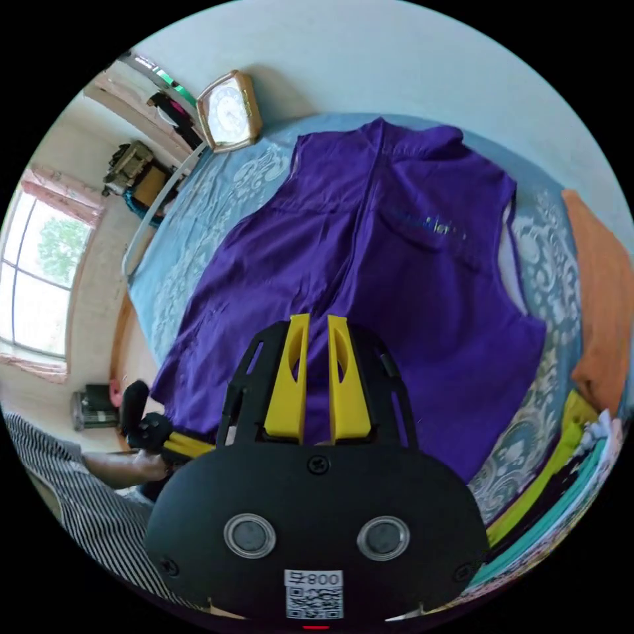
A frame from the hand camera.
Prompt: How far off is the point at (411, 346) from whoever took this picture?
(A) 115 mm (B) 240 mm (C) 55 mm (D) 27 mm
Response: (B) 240 mm

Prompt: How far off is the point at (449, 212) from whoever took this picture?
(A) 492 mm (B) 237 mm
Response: (B) 237 mm

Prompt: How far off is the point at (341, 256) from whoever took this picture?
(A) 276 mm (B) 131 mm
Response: (A) 276 mm

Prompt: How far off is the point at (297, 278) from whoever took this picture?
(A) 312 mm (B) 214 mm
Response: (A) 312 mm

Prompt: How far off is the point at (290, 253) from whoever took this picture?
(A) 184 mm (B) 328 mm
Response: (B) 328 mm

